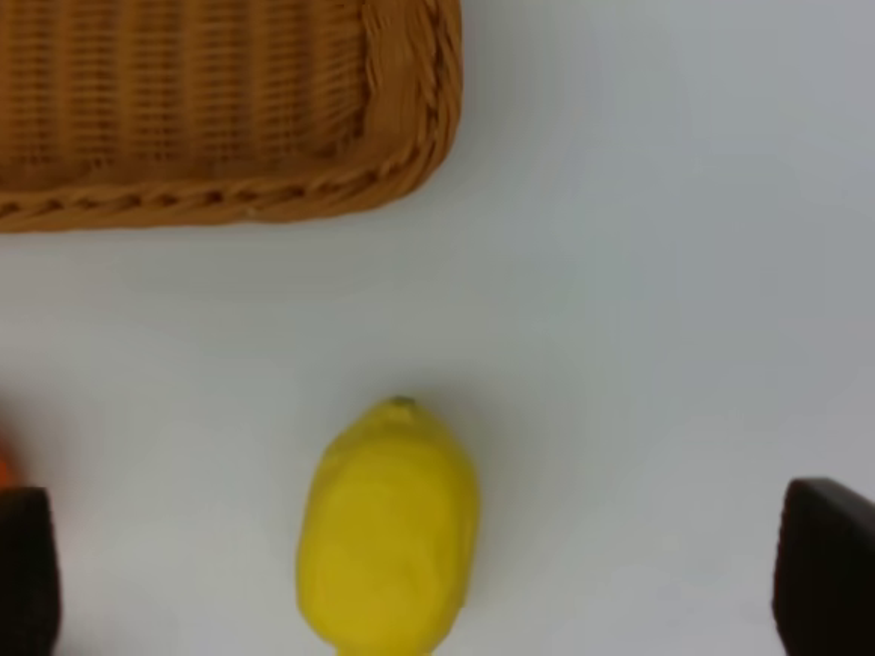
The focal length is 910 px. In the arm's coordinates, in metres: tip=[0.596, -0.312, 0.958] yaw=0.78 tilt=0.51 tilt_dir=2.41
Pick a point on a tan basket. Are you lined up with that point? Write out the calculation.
Tan basket: at (109, 79)
Spot straight below the gripper: (423, 462)
Gap right in the picture ~ -0.119 m
Gap up in the picture ~ 0.144 m
Picture right, in the arm's axes = (cos(yaw), sin(yaw)) = (cos(0.78), sin(0.78)) = (0.711, 0.703)
Picture up, in the arm's axes = (-sin(yaw), cos(yaw)) = (-0.703, 0.711)
Move = gap right * picture right + gap up * picture up = -0.119 * (0.711, 0.703) + 0.144 * (-0.703, 0.711) = (-0.186, 0.019) m
New position = tip + move = (0.596, -0.312) + (-0.186, 0.019) = (0.410, -0.293) m
Distance to move = sqrt((-0.186)**2 + 0.019**2) = 0.187 m
Lined up (within 0.02 m)? 0.187 >= 0.02, so no
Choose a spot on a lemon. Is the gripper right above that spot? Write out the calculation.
Lemon: at (386, 543)
Spot straight below the gripper: (423, 462)
Gap right in the picture ~ -0.011 m
Gap up in the picture ~ -0.024 m
Picture right, in the arm's axes = (cos(yaw), sin(yaw)) = (cos(0.78), sin(0.78)) = (0.711, 0.703)
Picture up, in the arm's axes = (-sin(yaw), cos(yaw)) = (-0.703, 0.711)
Move = gap right * picture right + gap up * picture up = -0.011 * (0.711, 0.703) + (-0.024) * (-0.703, 0.711) = (0.009, -0.025) m
New position = tip + move = (0.596, -0.312) + (0.009, -0.025) = (0.605, -0.337) m
Distance to move = sqrt(0.009**2 + (-0.025)**2) = 0.027 m
Lined up (within 0.02 m)? 0.027 >= 0.02, so no
